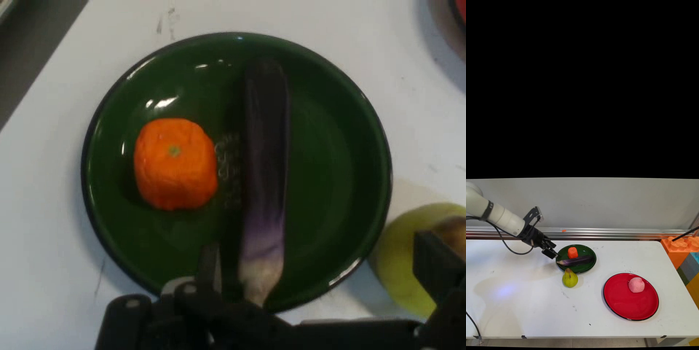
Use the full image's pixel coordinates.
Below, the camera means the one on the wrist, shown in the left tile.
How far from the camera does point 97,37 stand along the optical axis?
0.394m

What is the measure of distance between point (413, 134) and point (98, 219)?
10.16 inches

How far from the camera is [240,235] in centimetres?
29.6

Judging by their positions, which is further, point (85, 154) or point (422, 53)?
point (422, 53)

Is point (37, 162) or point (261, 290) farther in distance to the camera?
point (37, 162)

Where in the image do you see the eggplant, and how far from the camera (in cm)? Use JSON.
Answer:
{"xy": [263, 166], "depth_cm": 30.7}

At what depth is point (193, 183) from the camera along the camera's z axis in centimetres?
29.5

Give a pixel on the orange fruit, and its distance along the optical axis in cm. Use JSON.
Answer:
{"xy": [176, 164], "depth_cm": 29.1}

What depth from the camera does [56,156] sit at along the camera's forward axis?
344 mm

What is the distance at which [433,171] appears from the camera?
35.4 centimetres

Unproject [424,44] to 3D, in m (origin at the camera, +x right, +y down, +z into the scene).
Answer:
(0.174, -0.119, 0.407)

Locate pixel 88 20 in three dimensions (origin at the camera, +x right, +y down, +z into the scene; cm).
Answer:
(-13.1, -13.9, 40.1)

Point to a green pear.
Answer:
(408, 262)

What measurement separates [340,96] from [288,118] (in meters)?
0.057

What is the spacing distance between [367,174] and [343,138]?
0.037m

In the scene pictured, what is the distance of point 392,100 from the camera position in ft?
1.249

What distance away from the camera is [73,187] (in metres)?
0.334

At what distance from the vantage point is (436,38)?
41.1cm

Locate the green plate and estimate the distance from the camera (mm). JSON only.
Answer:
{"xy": [342, 183], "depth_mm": 335}

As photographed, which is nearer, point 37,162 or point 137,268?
point 137,268

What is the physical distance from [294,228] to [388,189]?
0.071 m
